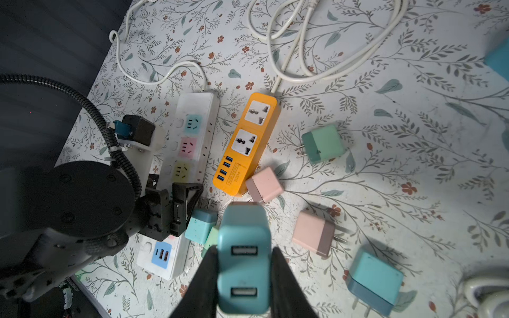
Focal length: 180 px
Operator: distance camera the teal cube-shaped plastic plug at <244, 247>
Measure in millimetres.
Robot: 84 millimetres
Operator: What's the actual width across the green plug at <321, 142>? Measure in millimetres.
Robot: 48 millimetres
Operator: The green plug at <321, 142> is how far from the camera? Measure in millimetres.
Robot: 246 millimetres
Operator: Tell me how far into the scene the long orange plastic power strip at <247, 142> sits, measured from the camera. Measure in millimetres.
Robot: 281 millimetres
